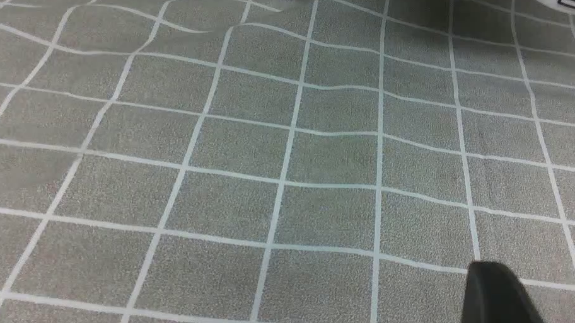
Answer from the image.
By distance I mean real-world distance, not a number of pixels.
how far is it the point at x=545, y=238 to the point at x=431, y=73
Approximately 138 millimeters.
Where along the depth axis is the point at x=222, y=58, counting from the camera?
I'd say 357 millimeters.
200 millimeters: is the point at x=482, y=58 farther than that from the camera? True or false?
true
